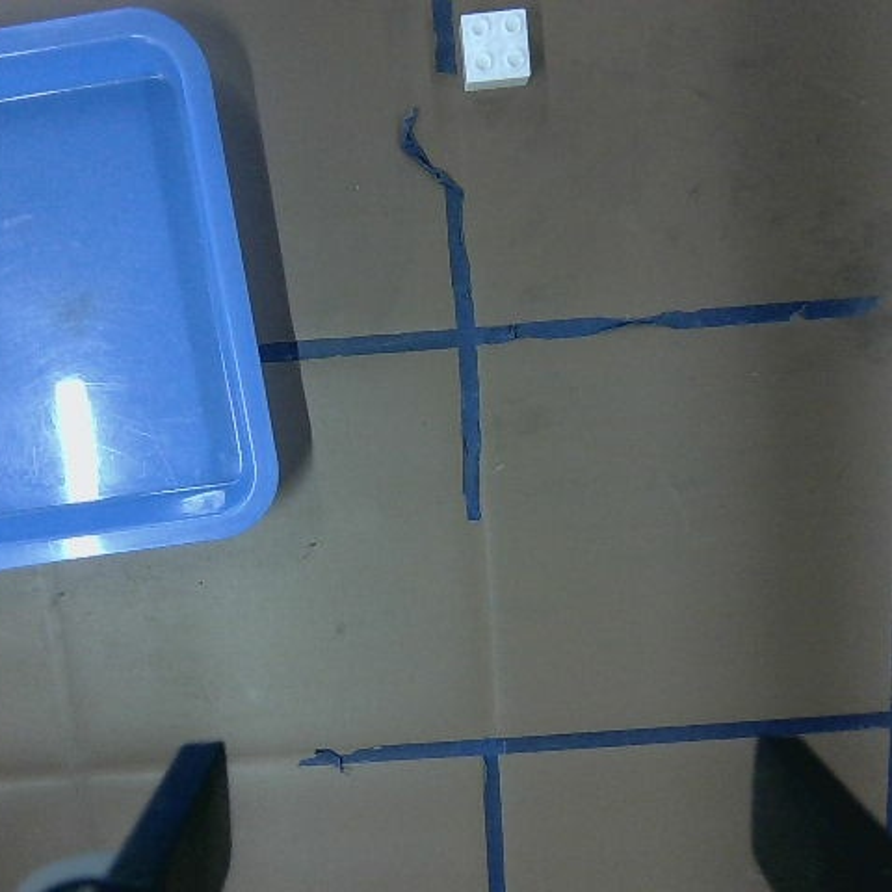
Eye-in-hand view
the white block near <495, 38> alignment move from the gripper axis: right: 2.3 cm, up: 22.5 cm
fingertips to the white block near <495, 38> along approach axis: 28.4 cm
